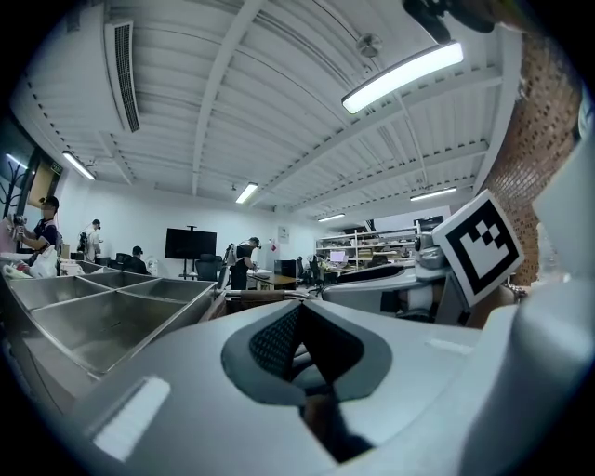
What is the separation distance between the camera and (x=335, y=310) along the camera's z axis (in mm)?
88

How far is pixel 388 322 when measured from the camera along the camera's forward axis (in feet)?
0.207

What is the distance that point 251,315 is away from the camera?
77 millimetres

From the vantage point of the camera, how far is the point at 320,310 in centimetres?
8.8

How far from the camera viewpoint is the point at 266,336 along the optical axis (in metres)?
0.067

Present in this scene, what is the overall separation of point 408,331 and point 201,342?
10.2 cm

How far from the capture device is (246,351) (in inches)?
1.87

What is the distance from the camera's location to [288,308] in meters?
0.091

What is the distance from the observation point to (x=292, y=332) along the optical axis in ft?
0.294

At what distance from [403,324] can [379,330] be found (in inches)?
0.61

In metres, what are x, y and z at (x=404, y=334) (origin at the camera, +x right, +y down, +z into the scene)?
(0.052, 0.053, 0.051)

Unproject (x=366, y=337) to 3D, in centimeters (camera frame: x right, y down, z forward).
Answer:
(3.3, 5.3, 5.6)

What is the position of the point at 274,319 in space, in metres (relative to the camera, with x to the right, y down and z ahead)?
(-0.015, 0.054, 0.074)

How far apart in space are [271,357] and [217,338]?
0.038 meters

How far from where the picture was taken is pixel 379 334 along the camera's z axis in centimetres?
5.5
